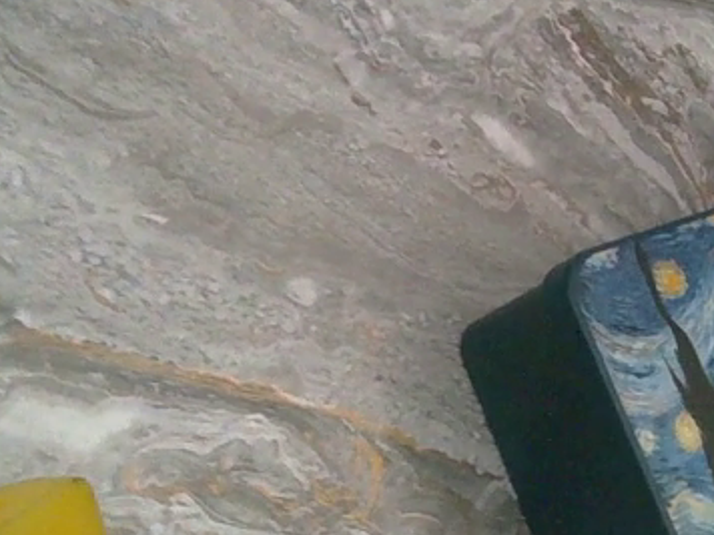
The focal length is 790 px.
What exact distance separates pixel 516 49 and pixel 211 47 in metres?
0.138

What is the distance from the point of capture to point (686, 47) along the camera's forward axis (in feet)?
1.295

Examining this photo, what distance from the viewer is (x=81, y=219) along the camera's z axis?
10.22 inches

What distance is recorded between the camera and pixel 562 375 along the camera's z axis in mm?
234

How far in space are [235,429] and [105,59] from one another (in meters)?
0.134

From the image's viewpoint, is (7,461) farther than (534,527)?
No

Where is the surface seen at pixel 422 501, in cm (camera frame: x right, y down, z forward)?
(2.2, 7.8, 26.6)

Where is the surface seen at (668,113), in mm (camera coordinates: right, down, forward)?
(155, -77, 372)

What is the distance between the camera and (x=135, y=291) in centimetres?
25.8

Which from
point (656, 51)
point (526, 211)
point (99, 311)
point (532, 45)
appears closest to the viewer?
point (99, 311)

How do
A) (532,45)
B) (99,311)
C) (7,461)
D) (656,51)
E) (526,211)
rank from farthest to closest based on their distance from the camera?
(656,51)
(532,45)
(526,211)
(99,311)
(7,461)

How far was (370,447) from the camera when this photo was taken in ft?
0.874

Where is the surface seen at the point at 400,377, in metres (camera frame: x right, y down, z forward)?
(0.016, 0.038, 0.278)

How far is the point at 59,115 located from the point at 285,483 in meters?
0.139

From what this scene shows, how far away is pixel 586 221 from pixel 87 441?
20.9cm

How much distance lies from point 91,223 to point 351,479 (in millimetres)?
116

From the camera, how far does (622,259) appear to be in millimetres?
232

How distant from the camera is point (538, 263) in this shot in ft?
1.031

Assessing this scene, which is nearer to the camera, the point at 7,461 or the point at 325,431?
the point at 7,461

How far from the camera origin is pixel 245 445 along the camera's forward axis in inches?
9.98

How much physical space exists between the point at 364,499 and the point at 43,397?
10.1cm

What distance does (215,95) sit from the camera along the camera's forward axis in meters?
0.290
